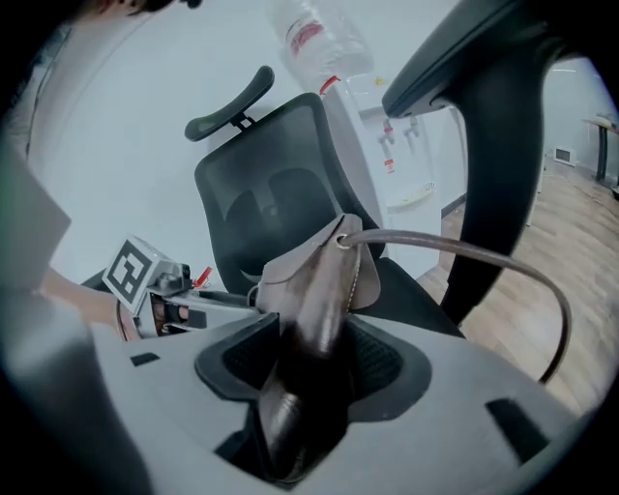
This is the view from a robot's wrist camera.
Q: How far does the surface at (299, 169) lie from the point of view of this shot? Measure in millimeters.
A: The surface at (299, 169) has a depth from the camera of 355 millimeters.
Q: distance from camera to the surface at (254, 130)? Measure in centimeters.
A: The z-distance from the camera to the surface at (254, 130) is 40.6 centimeters.
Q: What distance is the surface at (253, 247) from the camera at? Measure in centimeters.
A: The z-distance from the camera to the surface at (253, 247) is 38.6 centimeters.
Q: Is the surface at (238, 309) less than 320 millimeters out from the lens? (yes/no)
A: Yes
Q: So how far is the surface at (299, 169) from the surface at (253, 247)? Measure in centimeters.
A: The distance from the surface at (299, 169) to the surface at (253, 247) is 24.2 centimeters.
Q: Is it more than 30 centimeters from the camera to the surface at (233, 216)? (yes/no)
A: Yes
